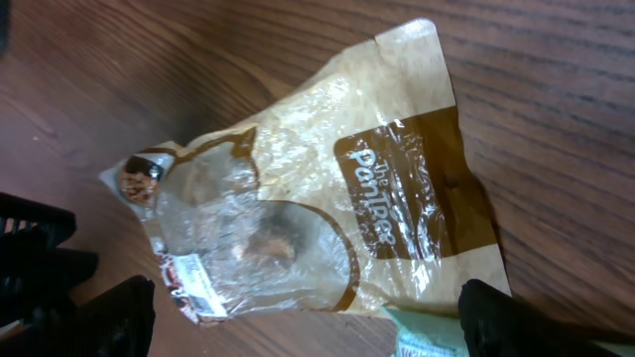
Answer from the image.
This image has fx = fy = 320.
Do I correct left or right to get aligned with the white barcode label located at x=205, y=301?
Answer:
left
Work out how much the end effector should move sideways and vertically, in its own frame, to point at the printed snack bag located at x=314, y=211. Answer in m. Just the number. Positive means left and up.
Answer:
0.001, -0.022
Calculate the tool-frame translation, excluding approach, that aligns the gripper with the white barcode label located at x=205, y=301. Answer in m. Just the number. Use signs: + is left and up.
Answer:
0.073, -0.094
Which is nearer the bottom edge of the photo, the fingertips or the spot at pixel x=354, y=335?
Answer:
The spot at pixel x=354, y=335.
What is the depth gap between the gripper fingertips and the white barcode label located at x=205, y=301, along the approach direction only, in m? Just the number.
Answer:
0.088
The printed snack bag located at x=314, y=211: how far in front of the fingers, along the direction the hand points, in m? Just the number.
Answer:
0.085
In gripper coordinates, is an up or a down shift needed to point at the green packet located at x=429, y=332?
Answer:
down
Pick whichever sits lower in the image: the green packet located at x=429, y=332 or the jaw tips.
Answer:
The green packet located at x=429, y=332.
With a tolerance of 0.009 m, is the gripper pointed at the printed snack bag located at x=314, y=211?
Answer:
No.
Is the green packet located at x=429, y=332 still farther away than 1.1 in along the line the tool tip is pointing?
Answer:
Yes.
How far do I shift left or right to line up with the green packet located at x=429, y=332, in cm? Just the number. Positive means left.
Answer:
-5.6
